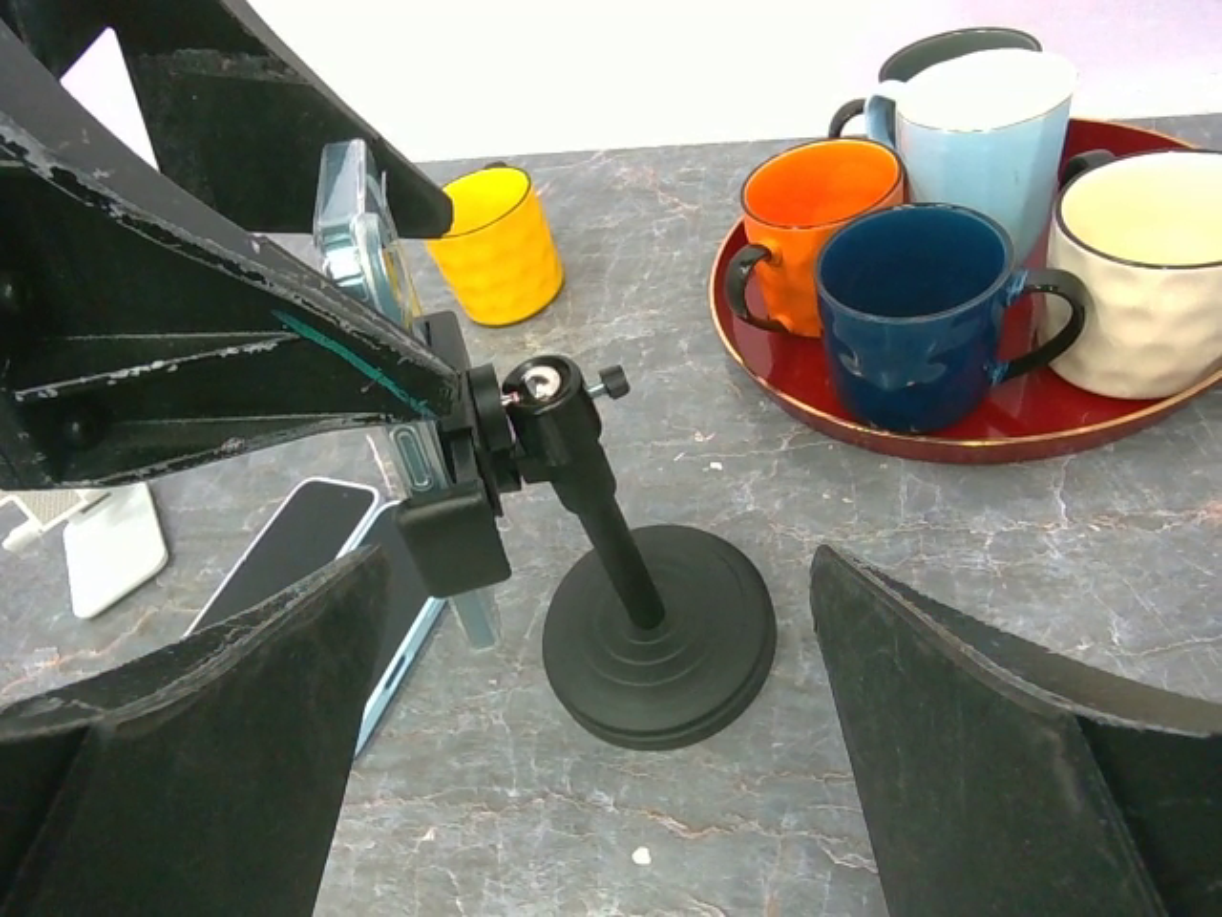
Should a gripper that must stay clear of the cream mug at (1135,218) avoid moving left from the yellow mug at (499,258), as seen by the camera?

no

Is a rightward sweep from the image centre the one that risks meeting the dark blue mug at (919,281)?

yes

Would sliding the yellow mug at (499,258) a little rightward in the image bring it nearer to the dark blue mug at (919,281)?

yes

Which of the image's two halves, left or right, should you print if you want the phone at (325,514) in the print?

left

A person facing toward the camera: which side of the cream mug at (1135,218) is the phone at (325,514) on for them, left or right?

right

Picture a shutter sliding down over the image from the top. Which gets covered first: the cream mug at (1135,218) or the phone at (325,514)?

the cream mug

